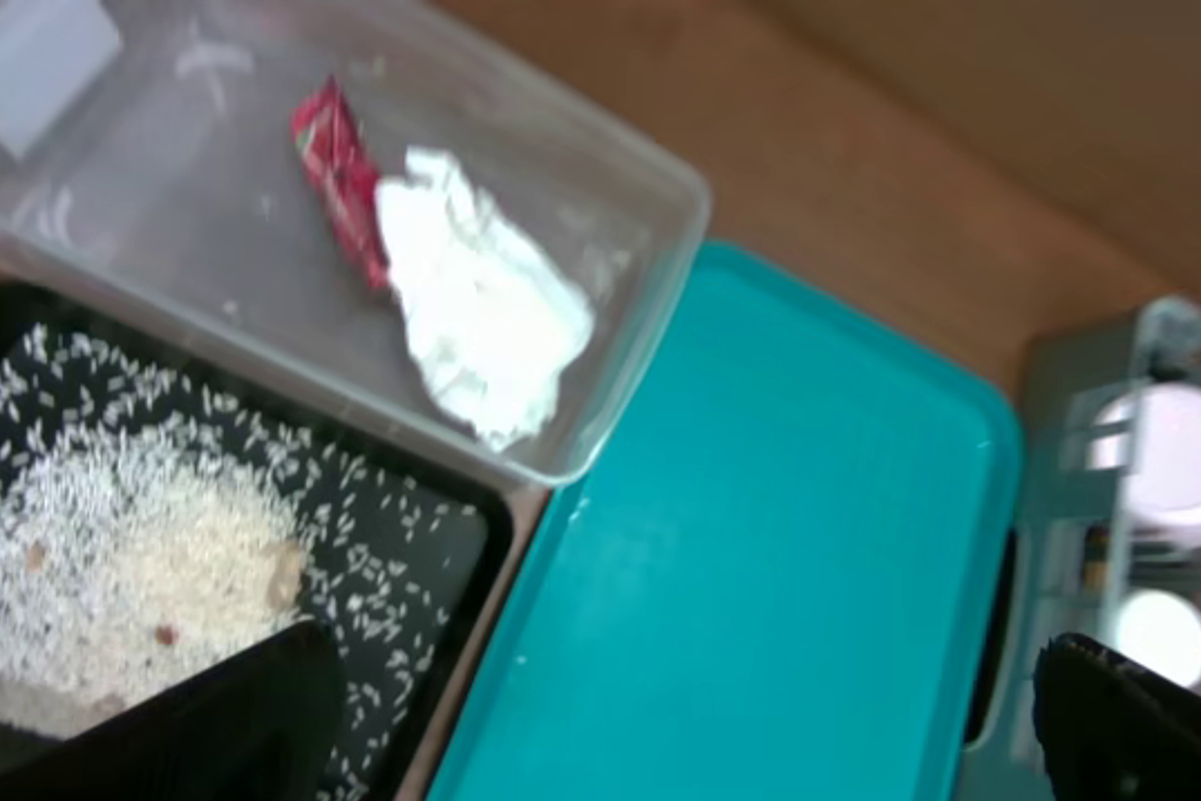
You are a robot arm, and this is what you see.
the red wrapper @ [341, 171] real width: 33 mm
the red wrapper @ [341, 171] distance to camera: 384 mm
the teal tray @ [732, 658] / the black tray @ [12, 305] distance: 425 mm
